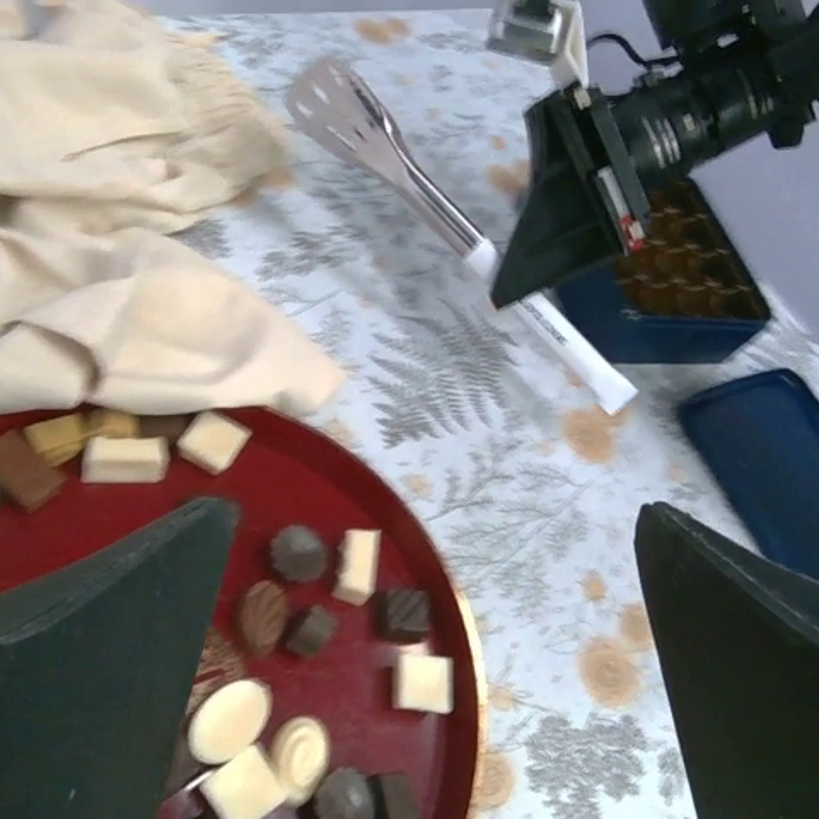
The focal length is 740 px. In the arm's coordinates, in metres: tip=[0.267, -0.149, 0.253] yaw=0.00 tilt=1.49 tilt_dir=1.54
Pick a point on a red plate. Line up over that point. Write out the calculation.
Red plate: pixel (296, 478)
Where the gripper would land: (235, 732)
Error right in the picture ≈ 0.013 m
Error up in the picture ≈ 0.137 m
Picture right, in the arm's axes = (cos(yaw), sin(yaw)) = (cos(0.00), sin(0.00)) = (1.000, 0.000)
Picture up, in the arm's axes = (-sin(yaw), cos(yaw)) = (0.000, 1.000)
Move = error right × picture right + error up × picture up = 0.013 × (1.000, 0.000) + 0.137 × (0.000, 1.000) = (0.013, 0.137) m
Goal = tip + move = (0.267, -0.149) + (0.013, 0.137) = (0.280, -0.012) m
Length of the move = √(0.013² + 0.137²) = 0.138 m
Lined up already (within 0.02 m)? 0.138 ≥ 0.02, so no
